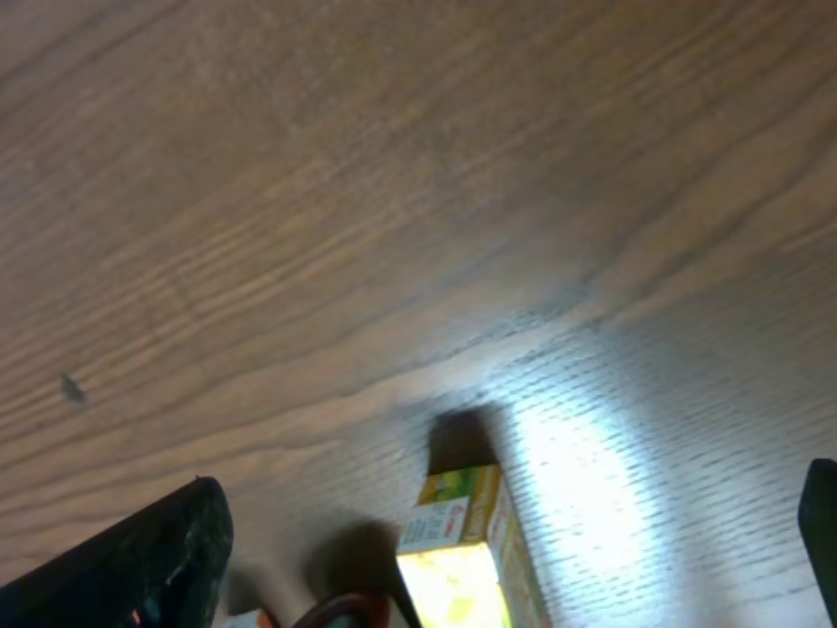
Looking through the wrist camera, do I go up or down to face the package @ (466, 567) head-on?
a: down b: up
a: down

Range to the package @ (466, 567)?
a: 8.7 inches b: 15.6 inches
a: 8.7 inches

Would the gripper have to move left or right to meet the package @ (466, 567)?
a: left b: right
a: left

